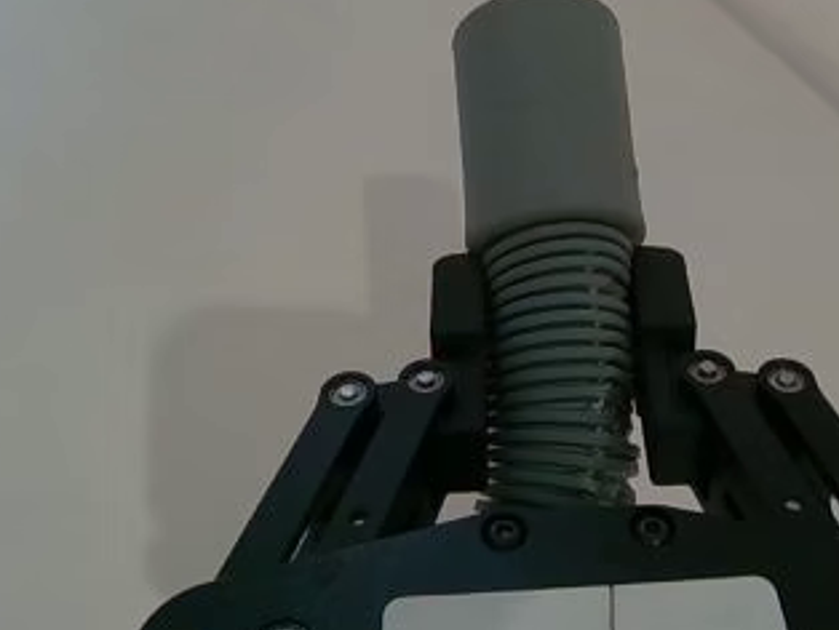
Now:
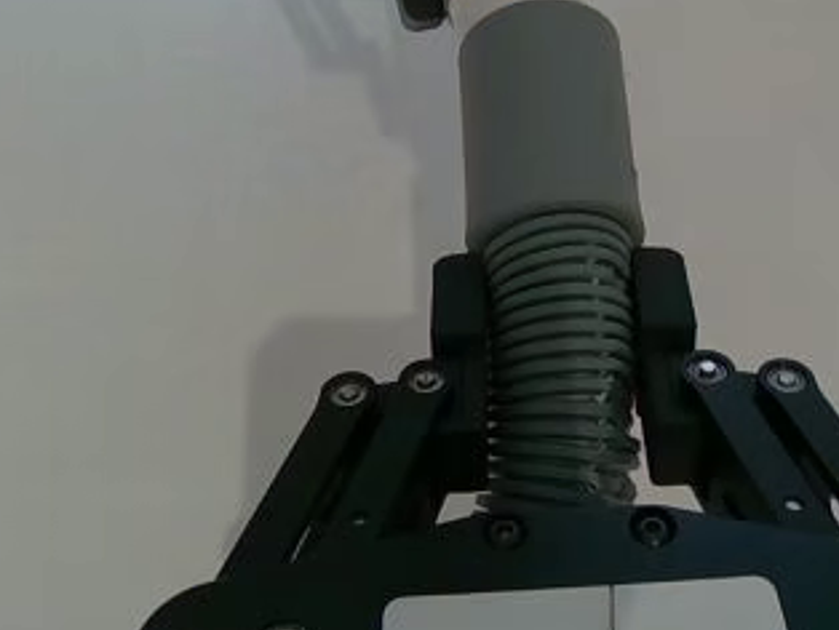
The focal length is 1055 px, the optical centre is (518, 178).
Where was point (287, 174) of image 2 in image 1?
out of view
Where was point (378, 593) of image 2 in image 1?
on the gripper
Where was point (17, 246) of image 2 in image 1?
out of view
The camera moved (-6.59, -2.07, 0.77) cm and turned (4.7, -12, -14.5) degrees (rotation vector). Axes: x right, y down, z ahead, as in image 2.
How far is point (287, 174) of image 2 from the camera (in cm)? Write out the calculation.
Match in image 1: out of view, so can't triangulate
Depth ≈ 32.5 cm
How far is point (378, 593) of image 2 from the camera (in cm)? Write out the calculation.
Match in image 1: it moves with the camera, so can't triangulate
Depth ≈ 11.1 cm
